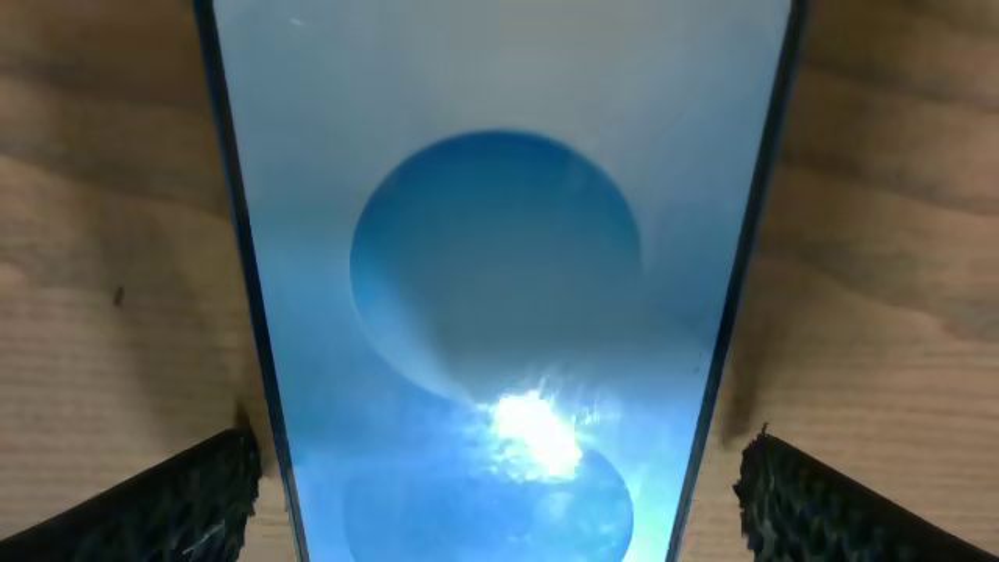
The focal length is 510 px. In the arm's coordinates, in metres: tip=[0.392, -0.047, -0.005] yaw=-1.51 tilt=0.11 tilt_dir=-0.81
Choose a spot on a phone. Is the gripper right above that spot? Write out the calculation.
Phone: at (497, 153)
Spot straight below the gripper: (497, 460)
Error right in the image ≈ -0.001 m
Error up in the image ≈ 0.056 m
Image right, in the arm's axes = (cos(yaw), sin(yaw)) = (cos(-1.51), sin(-1.51)) = (0.061, -0.998)
Image up, in the arm's axes = (-sin(yaw), cos(yaw)) = (0.998, 0.061)
Move = error right * image right + error up * image up = -0.001 * (0.061, -0.998) + 0.056 * (0.998, 0.061) = (0.056, 0.004) m
Target = tip + move = (0.392, -0.047) + (0.056, 0.004) = (0.448, -0.043) m
Distance to move = sqrt(0.056^2 + 0.004^2) = 0.056 m
Lined up (within 0.02 m)? 0.056 >= 0.02, so no
